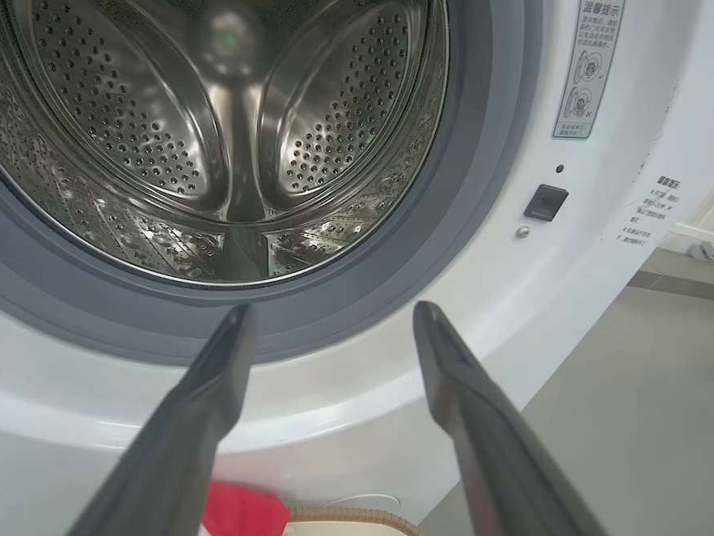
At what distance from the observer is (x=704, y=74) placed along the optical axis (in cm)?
21.7

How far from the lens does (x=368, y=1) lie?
47.1cm

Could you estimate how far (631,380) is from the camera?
1.050 metres

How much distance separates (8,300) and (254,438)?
202 millimetres

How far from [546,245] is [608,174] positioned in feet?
0.192

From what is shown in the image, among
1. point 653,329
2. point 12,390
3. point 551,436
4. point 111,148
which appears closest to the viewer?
point 12,390

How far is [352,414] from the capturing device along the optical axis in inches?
13.08

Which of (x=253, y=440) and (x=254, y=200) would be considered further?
(x=254, y=200)

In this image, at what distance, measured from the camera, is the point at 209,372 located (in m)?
0.081

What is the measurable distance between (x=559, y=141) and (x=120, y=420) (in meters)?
0.361

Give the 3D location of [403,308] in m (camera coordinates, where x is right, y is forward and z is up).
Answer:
(0.035, 0.296, -0.031)

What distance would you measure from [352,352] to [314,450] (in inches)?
4.17

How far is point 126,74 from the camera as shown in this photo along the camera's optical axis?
481mm

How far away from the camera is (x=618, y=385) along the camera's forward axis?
3.298 feet

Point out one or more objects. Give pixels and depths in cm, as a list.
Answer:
- empty drum [220, 129]: 54.1 cm

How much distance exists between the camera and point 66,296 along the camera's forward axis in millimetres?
234

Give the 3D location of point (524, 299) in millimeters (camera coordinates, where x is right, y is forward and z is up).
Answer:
(126, 302, -24)

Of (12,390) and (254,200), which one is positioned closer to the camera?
(12,390)
